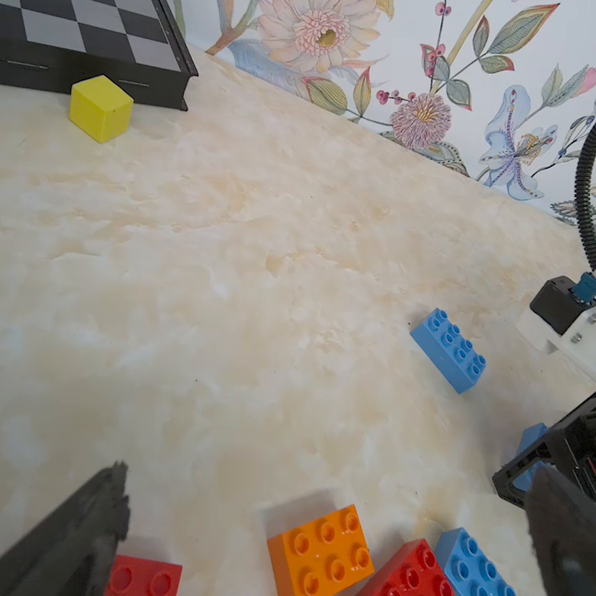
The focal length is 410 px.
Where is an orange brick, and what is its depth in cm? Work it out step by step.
Pixel: (319, 554)
Edge pixels: (275, 579), (365, 542)
Span in the image = sqrt((365 - 275)**2 + (579 - 542)**2) = 97 px
Physical span ~ 4.9 cm
Depth = focal length * physical span / span in the image = 410 * 4.9 / 97 = 20.7 cm
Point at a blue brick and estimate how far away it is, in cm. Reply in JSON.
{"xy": [438, 338], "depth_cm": 35.2}
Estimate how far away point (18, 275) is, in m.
0.229
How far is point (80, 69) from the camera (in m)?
0.309
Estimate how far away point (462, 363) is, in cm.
34.6
